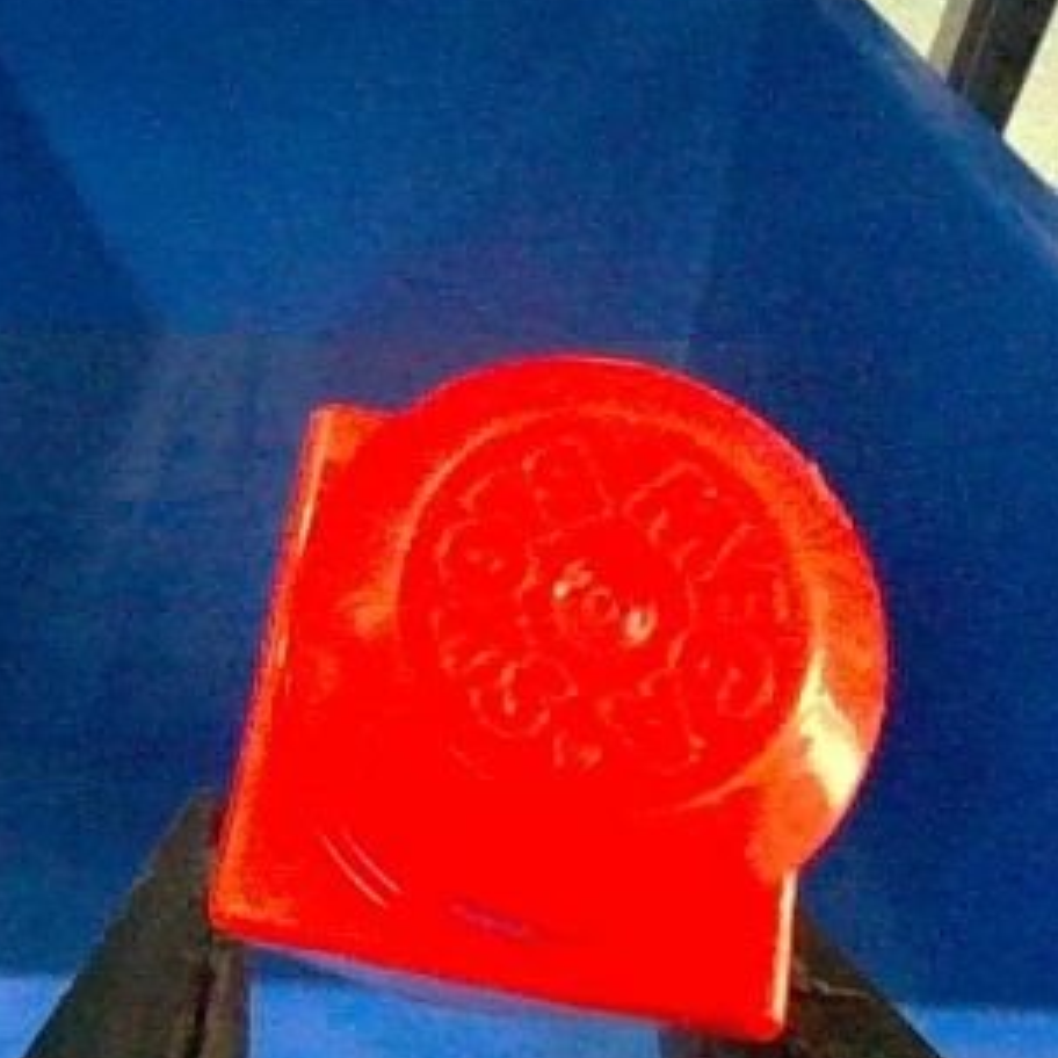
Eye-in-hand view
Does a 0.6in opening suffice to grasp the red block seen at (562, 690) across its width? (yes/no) No.
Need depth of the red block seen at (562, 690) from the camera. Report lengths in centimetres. Around 6.8cm.
